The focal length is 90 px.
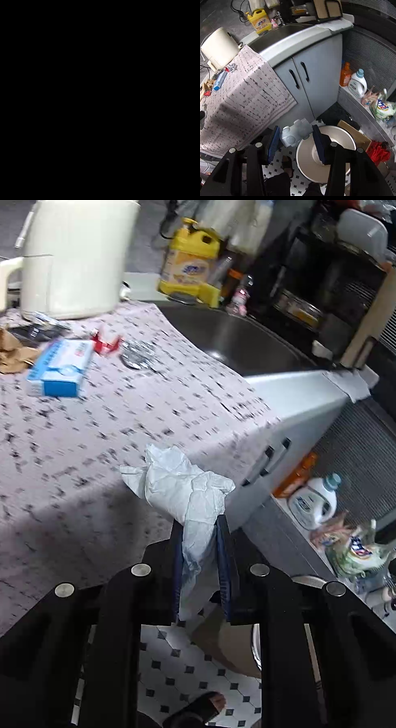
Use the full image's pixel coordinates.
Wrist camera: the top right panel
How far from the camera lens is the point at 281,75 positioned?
36.6 cm

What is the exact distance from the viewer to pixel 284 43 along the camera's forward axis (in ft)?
1.036

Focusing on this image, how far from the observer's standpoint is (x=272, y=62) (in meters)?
0.289

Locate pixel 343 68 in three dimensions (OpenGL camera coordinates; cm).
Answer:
(34.5, 23.2, -62.8)

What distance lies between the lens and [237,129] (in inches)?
14.39

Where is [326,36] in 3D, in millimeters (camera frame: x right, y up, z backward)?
(126, 273, -328)

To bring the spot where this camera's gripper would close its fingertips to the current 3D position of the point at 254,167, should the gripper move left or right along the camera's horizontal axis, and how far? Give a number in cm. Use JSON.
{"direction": "left", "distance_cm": 2.8}

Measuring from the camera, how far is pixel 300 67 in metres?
0.397

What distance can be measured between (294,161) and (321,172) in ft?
2.249

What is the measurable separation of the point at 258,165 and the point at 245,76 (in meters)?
0.293

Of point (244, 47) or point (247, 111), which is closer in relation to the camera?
point (247, 111)

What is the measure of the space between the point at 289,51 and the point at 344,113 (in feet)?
2.998

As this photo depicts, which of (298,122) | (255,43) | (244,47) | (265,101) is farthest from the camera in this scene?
(255,43)

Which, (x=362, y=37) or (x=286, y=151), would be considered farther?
(x=286, y=151)

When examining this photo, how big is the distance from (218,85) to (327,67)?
22.46 inches

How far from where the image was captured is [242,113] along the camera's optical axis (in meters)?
0.337

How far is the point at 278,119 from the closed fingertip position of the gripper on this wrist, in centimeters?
46.7

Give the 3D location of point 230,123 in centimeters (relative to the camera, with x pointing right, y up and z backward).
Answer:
(-29.9, -10.8, -32.3)

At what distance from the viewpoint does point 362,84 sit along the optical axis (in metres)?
0.549

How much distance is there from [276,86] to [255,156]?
323 millimetres

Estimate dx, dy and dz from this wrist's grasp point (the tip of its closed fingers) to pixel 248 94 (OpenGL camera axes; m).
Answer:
(-0.179, 0.059, -0.177)

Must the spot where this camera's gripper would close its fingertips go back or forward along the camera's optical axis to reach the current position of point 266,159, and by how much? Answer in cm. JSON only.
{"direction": "back", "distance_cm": 6.7}

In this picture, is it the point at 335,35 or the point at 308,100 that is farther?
the point at 308,100

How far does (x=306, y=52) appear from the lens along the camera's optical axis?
352mm

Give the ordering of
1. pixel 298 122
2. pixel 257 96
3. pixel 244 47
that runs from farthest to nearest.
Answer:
1. pixel 244 47
2. pixel 257 96
3. pixel 298 122

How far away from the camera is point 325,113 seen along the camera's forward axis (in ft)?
3.336

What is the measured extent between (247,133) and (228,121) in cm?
14.0
